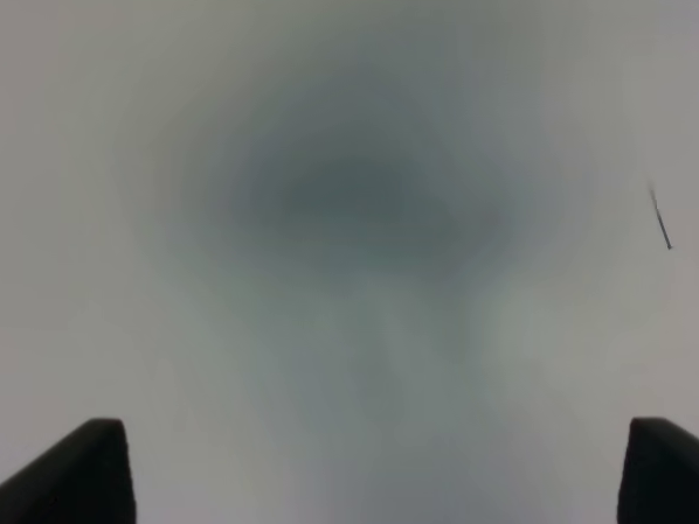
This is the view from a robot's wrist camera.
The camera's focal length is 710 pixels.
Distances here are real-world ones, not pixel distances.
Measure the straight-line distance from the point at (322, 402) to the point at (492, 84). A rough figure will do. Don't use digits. One hundred seventy-two millimetres
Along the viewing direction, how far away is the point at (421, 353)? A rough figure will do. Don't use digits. Three hundred forty-one millimetres
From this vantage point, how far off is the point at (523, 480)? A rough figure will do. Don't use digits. Three hundred forty-one millimetres
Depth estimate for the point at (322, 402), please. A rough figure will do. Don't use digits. Three hundred forty-eight millimetres
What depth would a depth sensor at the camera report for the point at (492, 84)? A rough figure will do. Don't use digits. Three hundred twenty-seven millimetres
